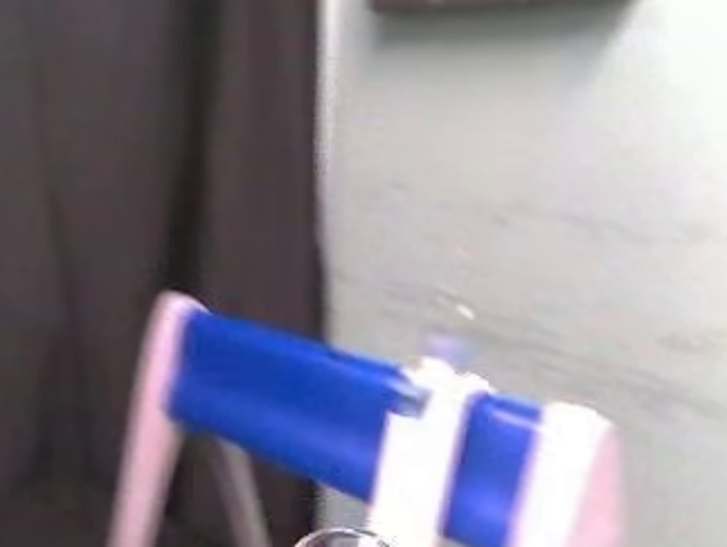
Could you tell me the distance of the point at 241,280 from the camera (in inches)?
39.18

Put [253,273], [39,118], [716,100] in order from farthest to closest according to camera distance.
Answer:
1. [253,273]
2. [39,118]
3. [716,100]

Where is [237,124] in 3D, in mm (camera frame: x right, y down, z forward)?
(-134, -155, 944)

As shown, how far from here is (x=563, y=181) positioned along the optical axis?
0.827 metres

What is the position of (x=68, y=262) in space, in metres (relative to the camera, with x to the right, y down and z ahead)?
(-0.295, -0.012, 0.866)

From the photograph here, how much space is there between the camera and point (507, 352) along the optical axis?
0.903 meters

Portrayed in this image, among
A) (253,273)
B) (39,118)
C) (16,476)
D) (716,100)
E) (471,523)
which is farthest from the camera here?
(253,273)

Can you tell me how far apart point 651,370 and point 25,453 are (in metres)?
0.619

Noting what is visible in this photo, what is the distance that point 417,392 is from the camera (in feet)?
1.276

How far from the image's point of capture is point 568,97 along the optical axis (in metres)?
0.810

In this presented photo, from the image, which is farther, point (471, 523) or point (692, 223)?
point (692, 223)

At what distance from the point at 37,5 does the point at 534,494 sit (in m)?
0.645

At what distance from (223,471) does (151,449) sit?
79mm

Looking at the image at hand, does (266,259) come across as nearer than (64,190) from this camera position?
No

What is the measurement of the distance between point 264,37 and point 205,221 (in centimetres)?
20.0

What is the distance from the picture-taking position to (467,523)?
0.406 m

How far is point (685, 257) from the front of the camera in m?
0.762

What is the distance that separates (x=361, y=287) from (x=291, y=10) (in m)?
0.309

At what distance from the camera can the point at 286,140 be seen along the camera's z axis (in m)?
0.984

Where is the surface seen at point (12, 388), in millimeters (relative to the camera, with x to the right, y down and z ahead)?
(-356, 115, 861)

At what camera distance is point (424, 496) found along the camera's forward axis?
0.396 meters

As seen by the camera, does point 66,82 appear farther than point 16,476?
No

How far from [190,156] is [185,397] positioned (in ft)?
1.415
